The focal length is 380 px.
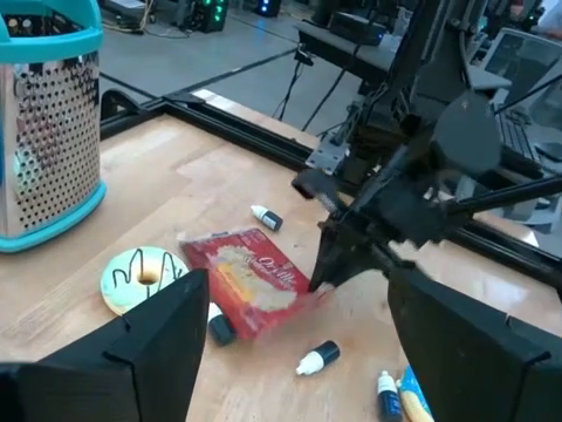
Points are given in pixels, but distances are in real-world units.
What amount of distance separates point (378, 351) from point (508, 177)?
0.540 m

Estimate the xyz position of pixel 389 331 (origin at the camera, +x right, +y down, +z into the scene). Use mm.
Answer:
(121, 135, 429)

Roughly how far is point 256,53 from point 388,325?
4463 mm

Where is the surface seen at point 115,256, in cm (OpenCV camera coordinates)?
(-17.7, 4.8, 39.6)

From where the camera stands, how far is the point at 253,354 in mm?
353

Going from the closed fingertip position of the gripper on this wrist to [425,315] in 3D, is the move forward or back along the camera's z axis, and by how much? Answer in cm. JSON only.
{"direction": "back", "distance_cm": 2.1}

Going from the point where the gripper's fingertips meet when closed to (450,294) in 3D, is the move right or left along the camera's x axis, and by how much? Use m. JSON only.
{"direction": "right", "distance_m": 0.034}

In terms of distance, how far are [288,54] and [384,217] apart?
4859 millimetres

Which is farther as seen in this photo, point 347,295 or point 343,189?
point 343,189

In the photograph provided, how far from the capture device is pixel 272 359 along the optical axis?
355mm

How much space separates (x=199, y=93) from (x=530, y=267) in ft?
2.304

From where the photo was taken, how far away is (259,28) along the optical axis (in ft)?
17.678

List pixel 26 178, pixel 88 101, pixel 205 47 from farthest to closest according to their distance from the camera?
pixel 205 47, pixel 88 101, pixel 26 178

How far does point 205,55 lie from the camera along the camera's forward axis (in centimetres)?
384.0

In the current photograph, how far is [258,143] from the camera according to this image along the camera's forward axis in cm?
67.3

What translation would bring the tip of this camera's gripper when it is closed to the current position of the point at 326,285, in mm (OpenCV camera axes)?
(41, 56, 281)

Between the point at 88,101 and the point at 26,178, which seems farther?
the point at 88,101

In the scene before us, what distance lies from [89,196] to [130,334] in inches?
15.72

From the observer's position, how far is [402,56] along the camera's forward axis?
0.552m

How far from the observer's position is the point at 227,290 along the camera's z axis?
373mm

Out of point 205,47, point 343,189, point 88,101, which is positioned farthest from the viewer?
point 205,47

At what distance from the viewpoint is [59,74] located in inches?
11.81

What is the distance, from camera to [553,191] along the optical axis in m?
0.547

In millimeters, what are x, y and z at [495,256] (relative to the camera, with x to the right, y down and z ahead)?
(341, 72, 616)

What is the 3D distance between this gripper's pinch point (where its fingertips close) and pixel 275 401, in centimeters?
25.8

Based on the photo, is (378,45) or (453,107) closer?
(453,107)

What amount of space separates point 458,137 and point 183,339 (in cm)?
32.8
